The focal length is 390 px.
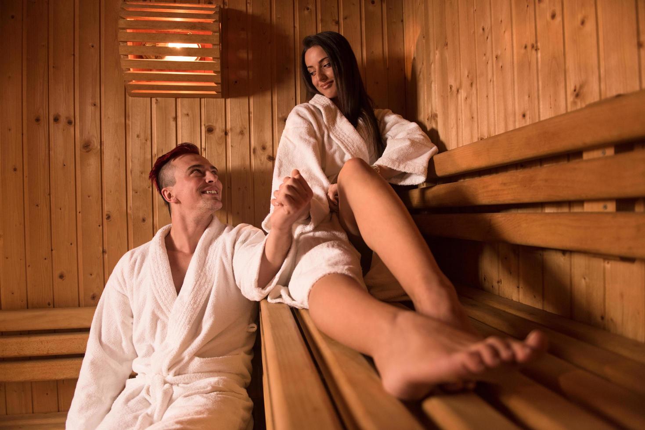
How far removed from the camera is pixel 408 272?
798 millimetres

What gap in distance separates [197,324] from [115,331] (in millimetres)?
357

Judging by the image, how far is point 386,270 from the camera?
3.89ft

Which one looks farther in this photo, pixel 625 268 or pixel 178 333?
pixel 178 333

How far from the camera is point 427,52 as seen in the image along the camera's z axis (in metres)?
1.71

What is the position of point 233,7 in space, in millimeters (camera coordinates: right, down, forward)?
(-419, -982, 1847)

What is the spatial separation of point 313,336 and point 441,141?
1072 millimetres

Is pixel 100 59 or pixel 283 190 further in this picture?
pixel 100 59

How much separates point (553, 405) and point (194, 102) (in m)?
1.78

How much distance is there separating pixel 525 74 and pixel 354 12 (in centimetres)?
111

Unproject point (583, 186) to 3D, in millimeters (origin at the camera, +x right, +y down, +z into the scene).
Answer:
(524, -58, 786)

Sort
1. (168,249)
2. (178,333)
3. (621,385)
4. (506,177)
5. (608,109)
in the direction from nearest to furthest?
(621,385) < (608,109) < (506,177) < (178,333) < (168,249)

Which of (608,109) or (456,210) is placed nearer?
(608,109)

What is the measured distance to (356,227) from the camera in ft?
3.92

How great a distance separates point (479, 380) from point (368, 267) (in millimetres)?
749

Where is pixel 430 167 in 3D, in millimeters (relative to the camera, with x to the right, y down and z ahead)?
(402, -177, 1451)

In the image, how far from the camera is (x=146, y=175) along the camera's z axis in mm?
1822

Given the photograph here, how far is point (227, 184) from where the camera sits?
6.05 ft

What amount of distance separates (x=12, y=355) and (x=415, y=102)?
212 cm

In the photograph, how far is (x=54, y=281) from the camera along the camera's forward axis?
179cm

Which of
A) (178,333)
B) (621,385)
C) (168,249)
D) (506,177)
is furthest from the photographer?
(168,249)

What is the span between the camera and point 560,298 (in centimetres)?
97

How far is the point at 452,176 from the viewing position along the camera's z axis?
1406 millimetres
